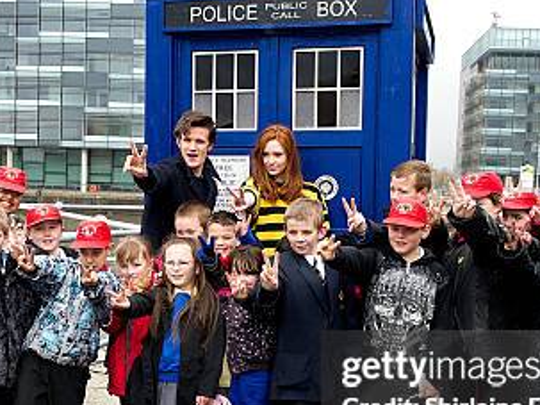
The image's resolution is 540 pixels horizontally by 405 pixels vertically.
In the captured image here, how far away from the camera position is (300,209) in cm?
464

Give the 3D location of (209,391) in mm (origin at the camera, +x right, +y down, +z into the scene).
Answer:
(-343, 1071, 4502)

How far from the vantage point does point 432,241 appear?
4.97 m

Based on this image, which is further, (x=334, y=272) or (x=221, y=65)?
(x=221, y=65)

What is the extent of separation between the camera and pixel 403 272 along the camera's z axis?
4.62 m

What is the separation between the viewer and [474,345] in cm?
459

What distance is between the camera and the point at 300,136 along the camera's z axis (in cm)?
629

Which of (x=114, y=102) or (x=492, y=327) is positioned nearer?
(x=492, y=327)

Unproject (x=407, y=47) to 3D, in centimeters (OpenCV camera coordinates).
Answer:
(100, -113, 609)

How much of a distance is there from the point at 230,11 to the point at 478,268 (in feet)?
9.69

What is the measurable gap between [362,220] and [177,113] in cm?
237

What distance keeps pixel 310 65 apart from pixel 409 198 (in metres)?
1.87

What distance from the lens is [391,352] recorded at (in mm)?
4575

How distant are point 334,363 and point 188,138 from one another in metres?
1.80

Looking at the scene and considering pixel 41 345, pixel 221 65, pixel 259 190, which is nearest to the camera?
pixel 41 345

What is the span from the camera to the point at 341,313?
479 cm

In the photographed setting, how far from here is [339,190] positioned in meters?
6.22

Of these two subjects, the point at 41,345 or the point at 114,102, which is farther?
the point at 114,102

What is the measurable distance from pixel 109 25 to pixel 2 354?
64.1 metres

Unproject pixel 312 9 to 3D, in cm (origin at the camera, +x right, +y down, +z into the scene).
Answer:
(32, -144, 621)

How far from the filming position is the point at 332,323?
4696mm

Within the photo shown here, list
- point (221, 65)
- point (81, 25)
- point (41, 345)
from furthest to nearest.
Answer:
1. point (81, 25)
2. point (221, 65)
3. point (41, 345)

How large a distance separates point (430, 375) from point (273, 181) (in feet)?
5.28
